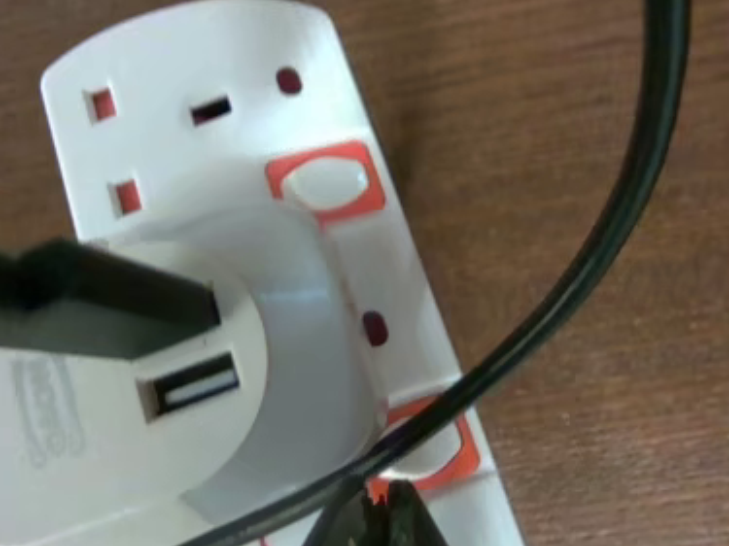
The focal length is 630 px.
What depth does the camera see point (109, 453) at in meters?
It's roughly 0.091 m from the lens.
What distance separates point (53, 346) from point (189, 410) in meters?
Close to 0.023 m.
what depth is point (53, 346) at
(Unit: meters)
0.073 m, roughly.
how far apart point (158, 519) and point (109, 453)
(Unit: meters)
About 0.012 m, straight-line.
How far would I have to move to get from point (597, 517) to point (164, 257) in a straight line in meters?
0.105 m
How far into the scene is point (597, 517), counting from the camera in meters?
The depth is 0.134 m.
